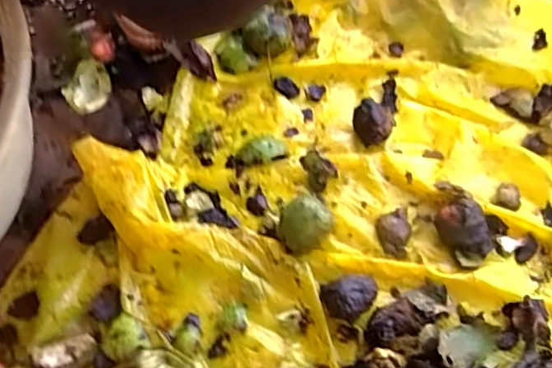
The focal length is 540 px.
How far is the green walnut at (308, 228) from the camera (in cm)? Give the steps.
Endpoints: (303, 193), (303, 255)
Real size ~ 5.0 cm
Size in pixels = 255 - 193 = 62 px
Depth = focal length * real size / size in pixels = 540 * 5.0 / 62 = 43.5 cm
